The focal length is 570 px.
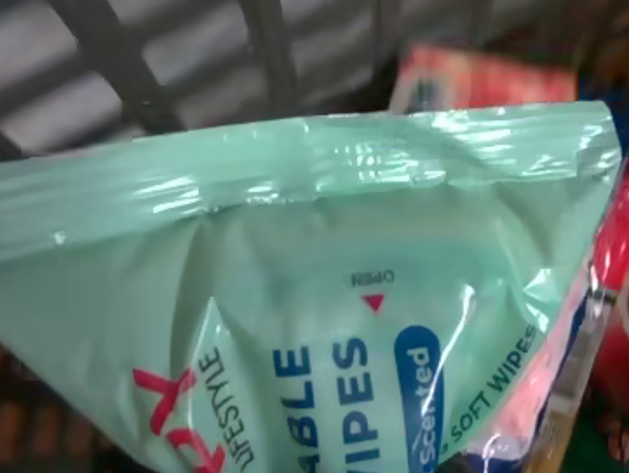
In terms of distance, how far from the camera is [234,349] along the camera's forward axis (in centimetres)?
7.4

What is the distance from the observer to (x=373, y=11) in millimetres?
171

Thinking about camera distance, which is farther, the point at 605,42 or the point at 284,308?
the point at 605,42

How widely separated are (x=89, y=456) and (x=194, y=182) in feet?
0.67

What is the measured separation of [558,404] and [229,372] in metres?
0.17

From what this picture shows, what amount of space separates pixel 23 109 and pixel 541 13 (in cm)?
18.1

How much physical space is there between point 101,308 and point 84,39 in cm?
7.9

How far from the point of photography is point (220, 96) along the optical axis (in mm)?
171

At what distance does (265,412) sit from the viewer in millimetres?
70

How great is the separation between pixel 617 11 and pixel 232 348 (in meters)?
0.24

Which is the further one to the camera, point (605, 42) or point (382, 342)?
point (605, 42)

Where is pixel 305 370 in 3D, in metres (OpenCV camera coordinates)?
(-0.001, 0.016, 0.069)

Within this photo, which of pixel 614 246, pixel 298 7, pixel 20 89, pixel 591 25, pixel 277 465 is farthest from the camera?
pixel 591 25

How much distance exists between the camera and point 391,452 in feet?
0.21

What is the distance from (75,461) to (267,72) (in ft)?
0.57

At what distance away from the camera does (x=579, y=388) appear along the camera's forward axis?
8.19 inches

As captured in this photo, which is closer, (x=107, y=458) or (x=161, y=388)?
(x=161, y=388)

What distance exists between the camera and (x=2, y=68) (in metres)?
0.13

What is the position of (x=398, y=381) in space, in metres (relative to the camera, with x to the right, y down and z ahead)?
(0.010, 0.018, 0.068)

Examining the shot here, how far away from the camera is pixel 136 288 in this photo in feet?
0.26

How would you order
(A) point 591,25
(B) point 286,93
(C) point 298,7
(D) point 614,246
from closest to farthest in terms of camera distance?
(C) point 298,7
(B) point 286,93
(D) point 614,246
(A) point 591,25

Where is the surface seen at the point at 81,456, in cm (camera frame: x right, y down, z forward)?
(-9.6, 9.1, 23.8)

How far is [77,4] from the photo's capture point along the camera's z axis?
0.12m
